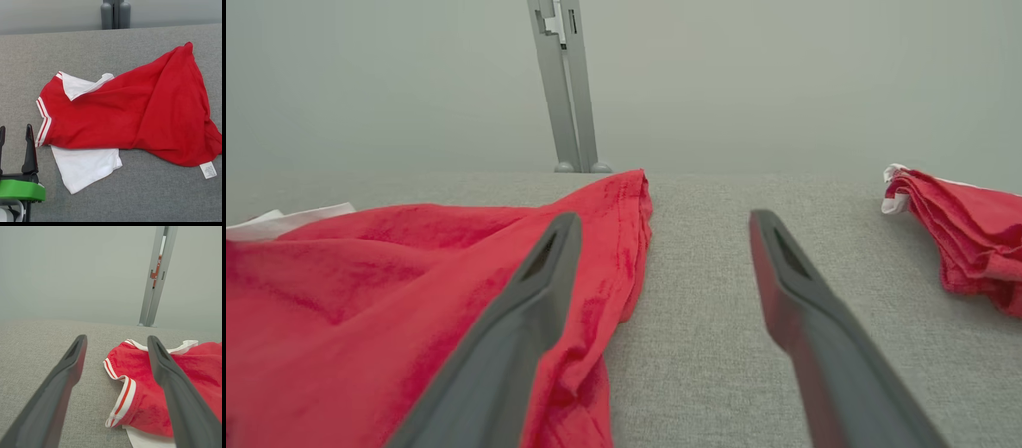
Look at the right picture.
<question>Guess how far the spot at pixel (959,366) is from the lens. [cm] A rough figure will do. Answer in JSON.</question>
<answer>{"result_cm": 23}</answer>
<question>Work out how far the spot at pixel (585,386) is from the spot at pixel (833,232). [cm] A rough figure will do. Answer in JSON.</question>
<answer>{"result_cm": 23}</answer>
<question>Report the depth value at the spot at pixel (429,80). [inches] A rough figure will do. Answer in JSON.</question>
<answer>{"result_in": 29}</answer>
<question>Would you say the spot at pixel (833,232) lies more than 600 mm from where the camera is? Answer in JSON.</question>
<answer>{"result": false}</answer>
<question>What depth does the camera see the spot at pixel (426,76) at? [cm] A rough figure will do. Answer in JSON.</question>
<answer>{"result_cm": 73}</answer>
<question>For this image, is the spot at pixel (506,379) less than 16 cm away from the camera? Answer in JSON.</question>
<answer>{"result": true}</answer>
